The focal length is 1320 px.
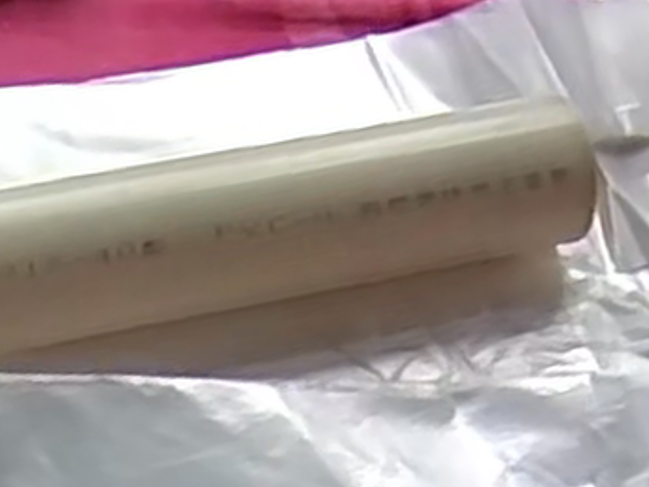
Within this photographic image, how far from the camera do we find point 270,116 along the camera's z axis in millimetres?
369

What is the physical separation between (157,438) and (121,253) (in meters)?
0.043

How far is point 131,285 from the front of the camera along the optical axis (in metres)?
0.306

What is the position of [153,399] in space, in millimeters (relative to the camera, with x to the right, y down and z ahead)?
(-39, 36, 304)

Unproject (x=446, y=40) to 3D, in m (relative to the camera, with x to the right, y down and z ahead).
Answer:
(0.035, -0.058, 0.381)

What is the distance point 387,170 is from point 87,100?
100 millimetres

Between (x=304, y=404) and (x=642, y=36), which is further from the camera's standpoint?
(x=642, y=36)

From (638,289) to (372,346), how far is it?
2.82 inches

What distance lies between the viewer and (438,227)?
12.78 inches

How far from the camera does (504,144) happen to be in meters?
0.324

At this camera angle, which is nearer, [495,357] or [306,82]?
[495,357]

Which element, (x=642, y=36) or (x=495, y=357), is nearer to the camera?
(x=495, y=357)

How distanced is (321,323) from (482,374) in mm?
42

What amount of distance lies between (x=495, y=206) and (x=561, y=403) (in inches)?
1.95

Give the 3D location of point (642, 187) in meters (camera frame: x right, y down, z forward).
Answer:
(0.087, -0.015, 0.369)

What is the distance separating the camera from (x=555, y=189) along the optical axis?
331mm

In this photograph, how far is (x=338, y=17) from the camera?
1.318 feet

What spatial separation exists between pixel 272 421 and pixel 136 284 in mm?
45

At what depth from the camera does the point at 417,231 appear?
323mm

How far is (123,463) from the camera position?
29.7 centimetres

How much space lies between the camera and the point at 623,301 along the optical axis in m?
0.347
